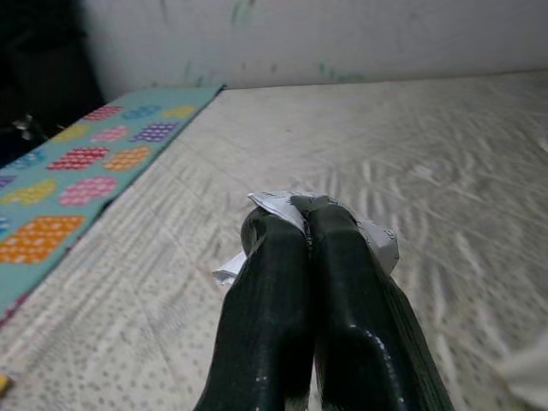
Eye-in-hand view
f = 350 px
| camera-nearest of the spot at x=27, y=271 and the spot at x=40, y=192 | the spot at x=27, y=271 |
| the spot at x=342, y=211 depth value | 9.1 centimetres |
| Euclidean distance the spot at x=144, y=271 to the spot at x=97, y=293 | 7.4 centimetres |
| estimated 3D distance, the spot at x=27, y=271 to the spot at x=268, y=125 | 68.7 centimetres |
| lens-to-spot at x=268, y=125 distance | 103.2 centimetres |
